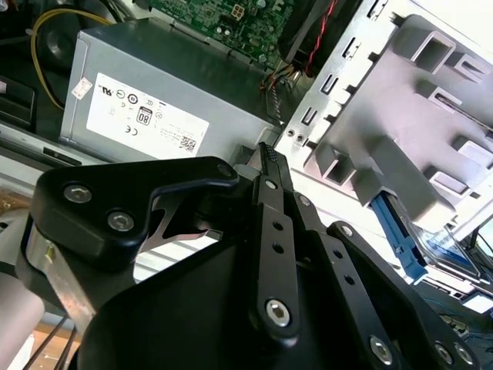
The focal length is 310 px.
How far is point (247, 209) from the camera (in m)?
0.109
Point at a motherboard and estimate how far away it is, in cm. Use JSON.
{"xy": [249, 26], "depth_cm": 30.0}
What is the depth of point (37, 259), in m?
0.077
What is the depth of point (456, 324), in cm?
182.0
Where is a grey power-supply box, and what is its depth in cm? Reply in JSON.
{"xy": [155, 92], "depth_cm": 19.8}
